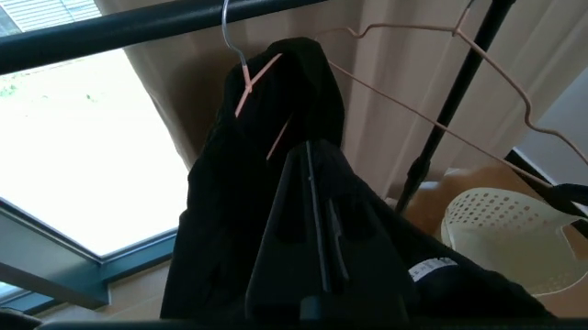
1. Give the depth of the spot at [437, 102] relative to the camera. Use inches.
32.8 in.
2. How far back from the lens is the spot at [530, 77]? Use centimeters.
94.3 cm.
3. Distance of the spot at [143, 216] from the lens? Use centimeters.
114.4 cm.
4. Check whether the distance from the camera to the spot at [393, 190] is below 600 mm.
No.
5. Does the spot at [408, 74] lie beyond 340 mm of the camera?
Yes.
